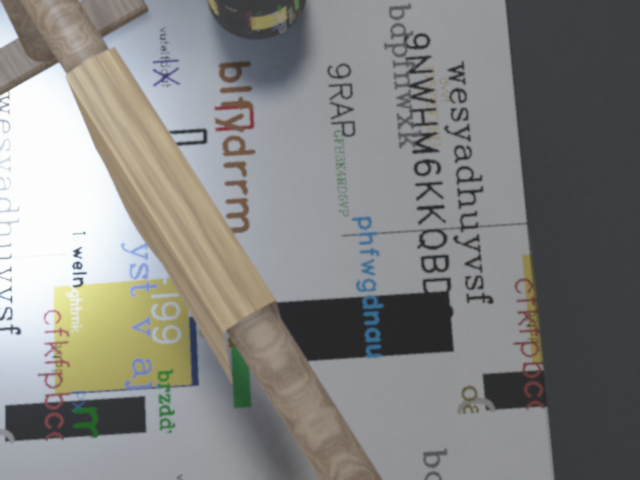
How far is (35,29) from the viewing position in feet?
4.19

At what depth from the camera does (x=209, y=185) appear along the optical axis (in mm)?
1313

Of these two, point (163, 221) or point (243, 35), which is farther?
point (243, 35)

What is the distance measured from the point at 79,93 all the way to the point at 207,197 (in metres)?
0.09

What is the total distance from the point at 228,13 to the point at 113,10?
94 millimetres

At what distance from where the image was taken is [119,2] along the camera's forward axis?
1.34 metres

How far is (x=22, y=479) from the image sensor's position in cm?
125.6

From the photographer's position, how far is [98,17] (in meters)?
1.34

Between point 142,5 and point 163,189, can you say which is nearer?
point 163,189

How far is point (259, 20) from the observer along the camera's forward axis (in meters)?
1.31

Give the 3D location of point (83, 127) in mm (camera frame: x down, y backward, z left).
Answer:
(-81, -1329, 171)

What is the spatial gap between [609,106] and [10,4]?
983 millimetres

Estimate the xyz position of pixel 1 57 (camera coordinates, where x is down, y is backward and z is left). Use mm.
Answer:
(-133, -1334, 231)

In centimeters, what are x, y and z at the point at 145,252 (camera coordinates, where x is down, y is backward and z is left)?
(0.9, -130.0, 12.4)

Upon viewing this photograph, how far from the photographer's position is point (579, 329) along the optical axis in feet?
6.52

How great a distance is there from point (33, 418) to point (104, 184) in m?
0.17

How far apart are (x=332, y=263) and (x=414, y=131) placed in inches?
4.52

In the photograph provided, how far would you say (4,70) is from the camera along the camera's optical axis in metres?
1.33

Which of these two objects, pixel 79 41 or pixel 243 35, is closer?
pixel 79 41

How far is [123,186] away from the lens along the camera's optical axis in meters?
1.04

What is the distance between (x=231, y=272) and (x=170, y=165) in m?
0.07
